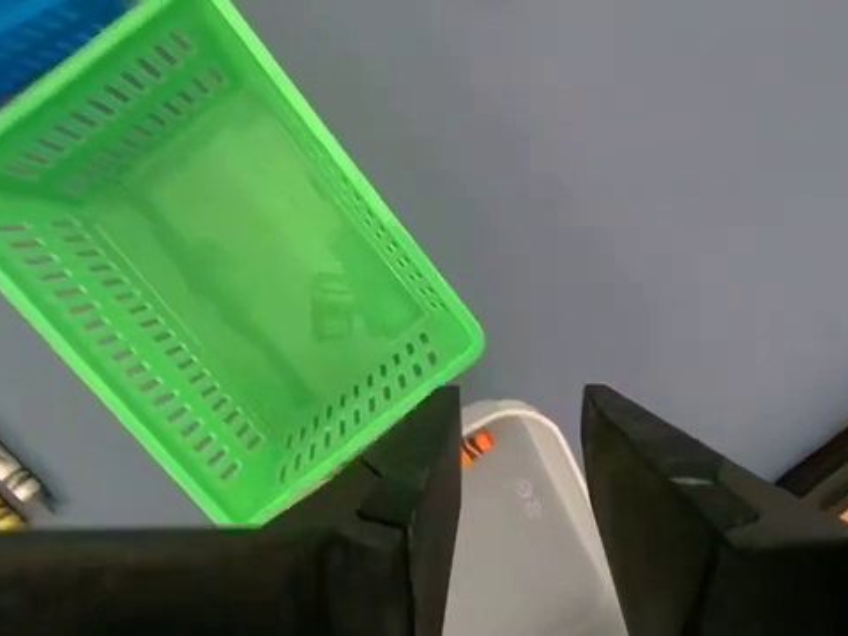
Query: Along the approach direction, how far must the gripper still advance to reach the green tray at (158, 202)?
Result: 139 millimetres
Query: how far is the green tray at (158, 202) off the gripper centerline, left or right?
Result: left by 139 millimetres
